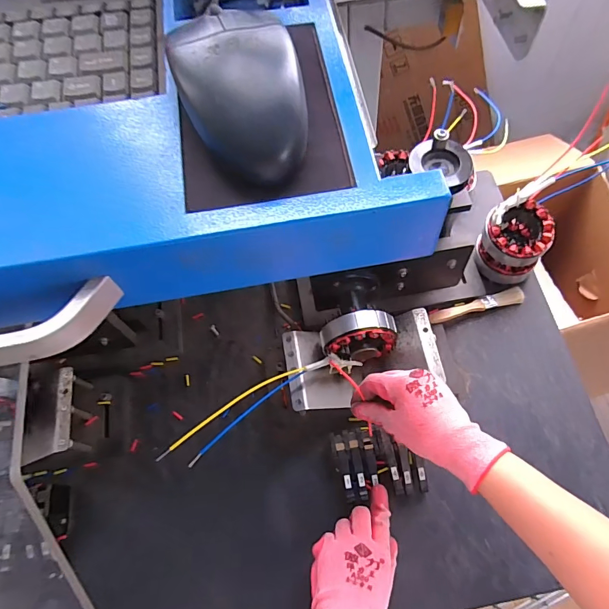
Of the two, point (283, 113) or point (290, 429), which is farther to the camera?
point (290, 429)

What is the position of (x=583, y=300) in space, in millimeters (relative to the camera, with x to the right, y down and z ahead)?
(806, -7, 1120)

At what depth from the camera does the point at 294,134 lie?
0.204 m

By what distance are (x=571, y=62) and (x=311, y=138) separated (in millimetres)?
1404

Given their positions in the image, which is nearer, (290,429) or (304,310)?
(290,429)

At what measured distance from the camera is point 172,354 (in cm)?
57.4

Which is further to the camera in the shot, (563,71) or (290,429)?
(563,71)

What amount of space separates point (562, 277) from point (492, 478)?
1101 millimetres

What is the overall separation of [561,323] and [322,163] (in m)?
0.919

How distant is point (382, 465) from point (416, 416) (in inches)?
5.26

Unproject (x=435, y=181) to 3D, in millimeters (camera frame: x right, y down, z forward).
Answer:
(64, -57, 201)

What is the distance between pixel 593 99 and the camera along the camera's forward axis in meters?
1.274

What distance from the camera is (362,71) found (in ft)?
1.711

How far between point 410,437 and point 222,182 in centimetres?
27.1

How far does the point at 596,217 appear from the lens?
1.038 m

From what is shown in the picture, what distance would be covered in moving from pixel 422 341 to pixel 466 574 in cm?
27.0

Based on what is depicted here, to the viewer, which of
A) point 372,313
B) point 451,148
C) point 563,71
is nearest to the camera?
point 451,148

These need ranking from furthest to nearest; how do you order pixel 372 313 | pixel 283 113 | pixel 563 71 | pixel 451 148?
1. pixel 563 71
2. pixel 372 313
3. pixel 451 148
4. pixel 283 113

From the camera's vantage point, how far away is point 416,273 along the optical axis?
0.500m

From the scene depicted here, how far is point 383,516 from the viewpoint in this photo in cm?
40.8

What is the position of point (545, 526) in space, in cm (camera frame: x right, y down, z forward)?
(18.5, 17.2, 28.1)

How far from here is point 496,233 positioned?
1.755ft

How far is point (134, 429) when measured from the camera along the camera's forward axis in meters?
0.531
